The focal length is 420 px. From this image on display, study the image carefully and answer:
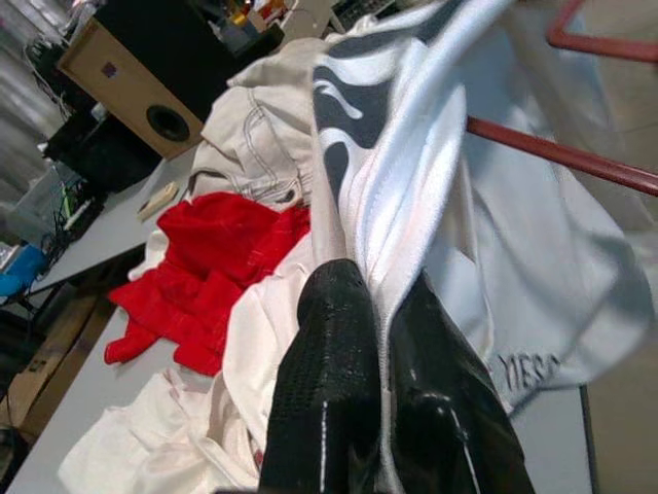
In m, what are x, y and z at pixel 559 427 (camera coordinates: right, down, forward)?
(0.125, 0.096, 0.225)

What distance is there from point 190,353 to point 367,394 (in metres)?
0.445

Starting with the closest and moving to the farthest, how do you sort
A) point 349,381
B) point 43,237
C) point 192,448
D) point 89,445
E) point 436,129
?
point 349,381, point 436,129, point 192,448, point 89,445, point 43,237

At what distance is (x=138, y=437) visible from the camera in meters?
0.408

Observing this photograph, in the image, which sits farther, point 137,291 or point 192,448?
point 137,291

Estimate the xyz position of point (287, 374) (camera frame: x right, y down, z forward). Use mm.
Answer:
(-7, 19, 66)

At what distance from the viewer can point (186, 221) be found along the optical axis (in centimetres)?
49.4

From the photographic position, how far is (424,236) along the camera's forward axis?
0.081 metres

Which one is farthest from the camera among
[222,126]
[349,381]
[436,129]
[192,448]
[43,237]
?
[43,237]

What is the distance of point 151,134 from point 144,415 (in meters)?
0.856

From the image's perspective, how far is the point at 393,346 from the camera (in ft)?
0.219

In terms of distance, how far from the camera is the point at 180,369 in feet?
1.559

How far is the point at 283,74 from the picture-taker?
1.769 feet

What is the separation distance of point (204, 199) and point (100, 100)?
74.0 cm

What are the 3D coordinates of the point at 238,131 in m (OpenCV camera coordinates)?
(-0.124, -0.161, 0.561)

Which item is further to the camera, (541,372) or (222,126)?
(222,126)

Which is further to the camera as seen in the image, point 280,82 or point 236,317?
point 280,82

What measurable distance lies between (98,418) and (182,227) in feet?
0.908

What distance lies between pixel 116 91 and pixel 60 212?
54.1 cm

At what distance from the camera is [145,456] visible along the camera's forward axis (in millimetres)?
385

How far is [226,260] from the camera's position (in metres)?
0.483

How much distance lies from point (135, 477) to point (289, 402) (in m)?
0.349

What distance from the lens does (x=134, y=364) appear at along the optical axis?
56.2 centimetres
